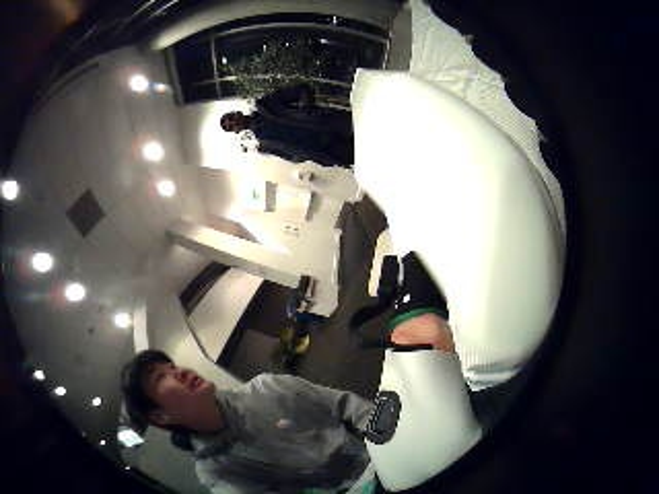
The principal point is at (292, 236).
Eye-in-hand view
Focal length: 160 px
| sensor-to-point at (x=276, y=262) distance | 2.99 m. |
